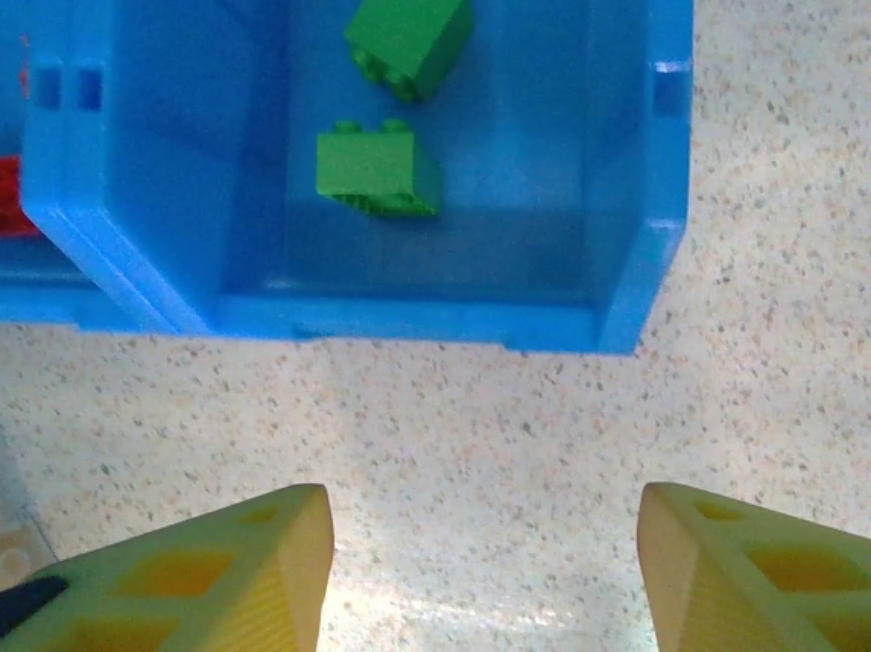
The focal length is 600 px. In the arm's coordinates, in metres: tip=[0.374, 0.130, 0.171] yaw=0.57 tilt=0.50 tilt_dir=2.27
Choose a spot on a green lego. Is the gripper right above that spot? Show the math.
Green lego: at (409, 29)
Spot straight below the gripper: (507, 391)
Gap right in the image ≈ -0.034 m
Gap up in the image ≈ 0.137 m
Image right, in the arm's axes = (cos(yaw), sin(yaw)) = (cos(0.57), sin(0.57)) = (0.842, 0.540)
Image up, in the arm's axes = (-sin(yaw), cos(yaw)) = (-0.540, 0.842)
Move = gap right * image right + gap up * image up = -0.034 * (0.842, 0.540) + 0.137 * (-0.540, 0.842) = (-0.103, 0.097) m
Goal = tip + move = (0.374, 0.130) + (-0.103, 0.097) = (0.271, 0.227) m
Length of the move = sqrt((-0.103)^2 + 0.097^2) = 0.141 m
Lined up (within 0.02 m)? 0.141 >= 0.02, so no
